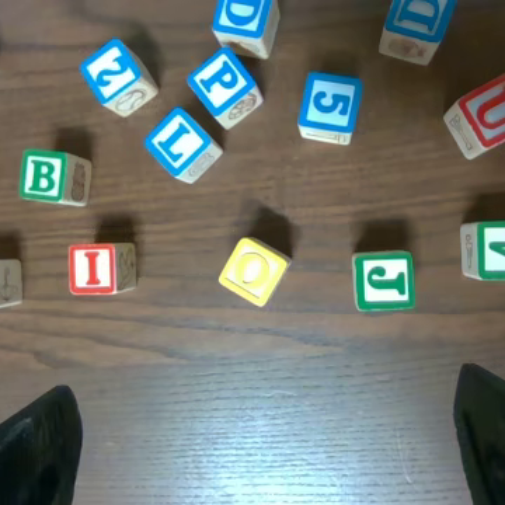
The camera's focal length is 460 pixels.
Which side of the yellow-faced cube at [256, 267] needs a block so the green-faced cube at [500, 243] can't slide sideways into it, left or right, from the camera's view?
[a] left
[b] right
b
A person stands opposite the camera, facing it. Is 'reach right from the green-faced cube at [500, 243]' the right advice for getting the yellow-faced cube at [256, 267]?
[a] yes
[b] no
a
